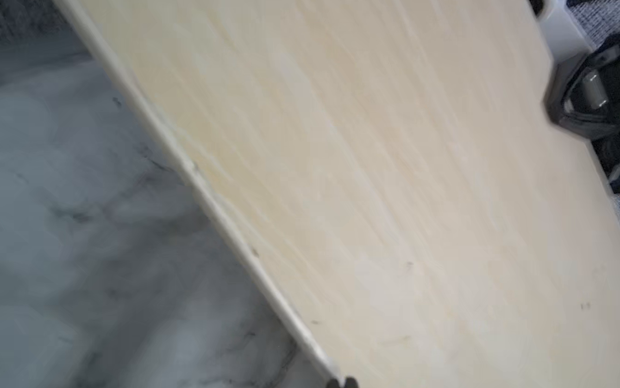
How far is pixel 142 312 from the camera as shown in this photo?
0.138m

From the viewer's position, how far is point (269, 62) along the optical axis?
4.05 inches

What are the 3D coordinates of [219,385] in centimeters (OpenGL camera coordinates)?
(-4.0, -8.0, -13.6)

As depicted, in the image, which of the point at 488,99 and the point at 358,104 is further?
the point at 488,99

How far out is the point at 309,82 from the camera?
0.361 feet

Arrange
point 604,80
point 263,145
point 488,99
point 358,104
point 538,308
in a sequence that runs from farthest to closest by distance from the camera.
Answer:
point 604,80, point 488,99, point 538,308, point 358,104, point 263,145

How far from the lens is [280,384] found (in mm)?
146

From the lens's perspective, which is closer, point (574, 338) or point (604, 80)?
point (574, 338)

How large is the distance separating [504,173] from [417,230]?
83 mm

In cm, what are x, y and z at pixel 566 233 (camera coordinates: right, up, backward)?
(17.6, -2.5, -19.7)

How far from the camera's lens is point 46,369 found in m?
0.116

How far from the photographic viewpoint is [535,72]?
0.758 feet

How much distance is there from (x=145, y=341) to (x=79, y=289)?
0.033 metres

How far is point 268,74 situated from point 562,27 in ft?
1.002

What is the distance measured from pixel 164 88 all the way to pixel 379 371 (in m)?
0.101

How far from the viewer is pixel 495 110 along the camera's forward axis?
17.9 cm

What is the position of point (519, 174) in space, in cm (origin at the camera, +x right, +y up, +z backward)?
(12.6, 1.1, -17.7)

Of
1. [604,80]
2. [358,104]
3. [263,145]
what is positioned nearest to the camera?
[263,145]

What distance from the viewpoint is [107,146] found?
170mm

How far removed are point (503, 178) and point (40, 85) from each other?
246 millimetres

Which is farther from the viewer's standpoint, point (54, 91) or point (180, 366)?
point (54, 91)

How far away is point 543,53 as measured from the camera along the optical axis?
0.254 meters

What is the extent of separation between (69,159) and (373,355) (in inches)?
6.34
